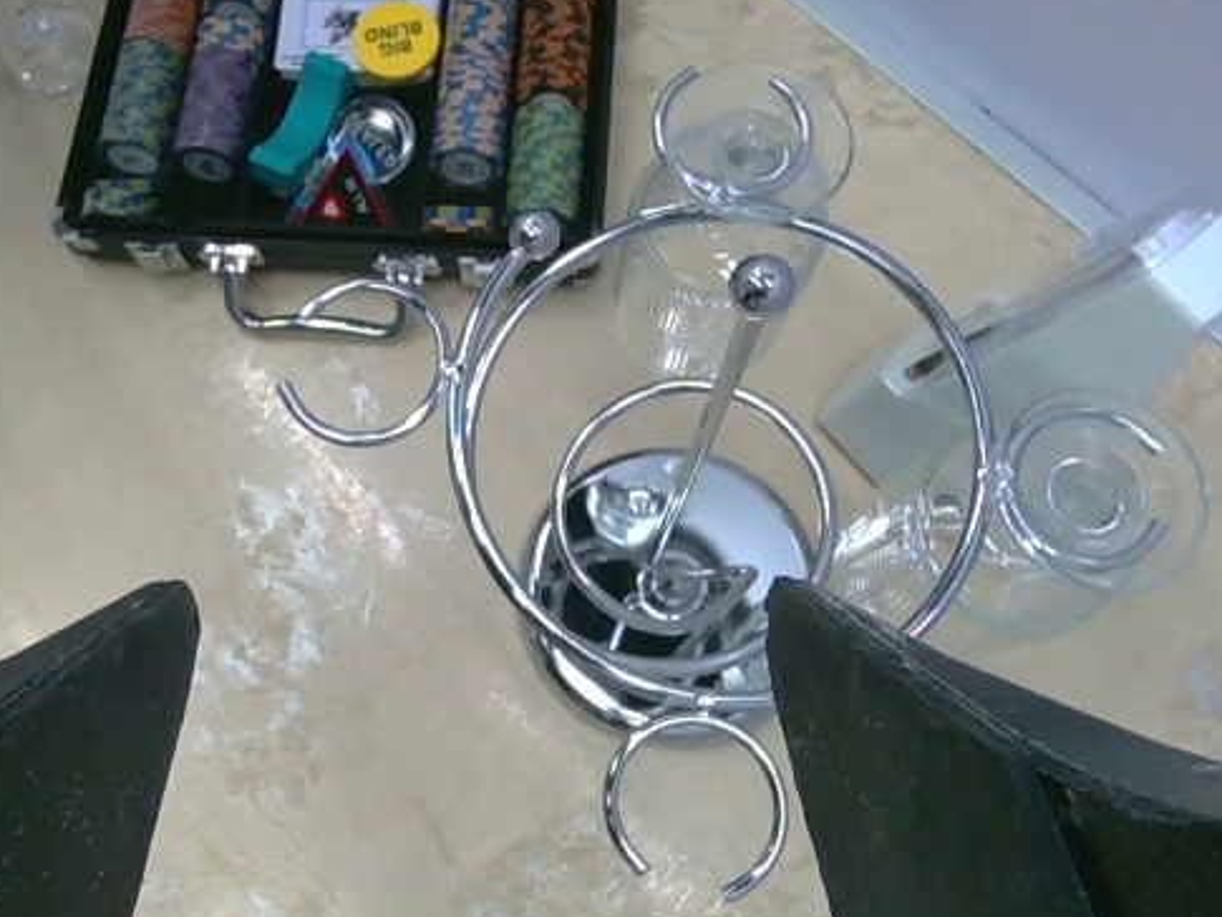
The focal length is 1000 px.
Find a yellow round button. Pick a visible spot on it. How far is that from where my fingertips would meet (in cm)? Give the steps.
Where the fingertips would meet: at (476, 603), depth ≈ 14.9 cm
Yellow round button: at (396, 34), depth ≈ 56.1 cm
Forward = object depth - fingertip depth = 56.1 - 14.9 = 41.2 cm
Right of the fingertips ≈ -4.9 cm
Down from the fingertips ≈ -27.4 cm
Distance = sqrt(forward^2 + right^2 + down^2) = sqrt(41.2^2 + (-4.9)^2 + (-27.4)^2) = 49.7 cm
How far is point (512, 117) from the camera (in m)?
0.54
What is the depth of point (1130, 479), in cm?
26.0
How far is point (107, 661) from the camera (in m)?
0.12
